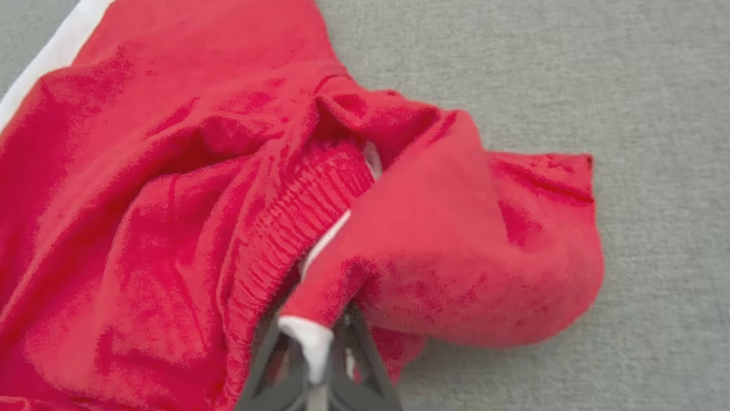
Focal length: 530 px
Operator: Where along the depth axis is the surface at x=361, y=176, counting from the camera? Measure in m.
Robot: 0.150 metres
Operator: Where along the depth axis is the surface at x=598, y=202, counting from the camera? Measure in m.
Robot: 0.196 metres
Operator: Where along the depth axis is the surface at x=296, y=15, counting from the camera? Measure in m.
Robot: 0.259 metres
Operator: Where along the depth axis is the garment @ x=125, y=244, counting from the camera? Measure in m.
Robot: 0.170 metres
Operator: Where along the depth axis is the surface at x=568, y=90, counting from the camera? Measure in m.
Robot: 0.224 metres
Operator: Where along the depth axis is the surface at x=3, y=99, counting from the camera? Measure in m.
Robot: 0.268 metres
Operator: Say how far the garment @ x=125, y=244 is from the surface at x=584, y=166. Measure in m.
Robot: 0.156 metres
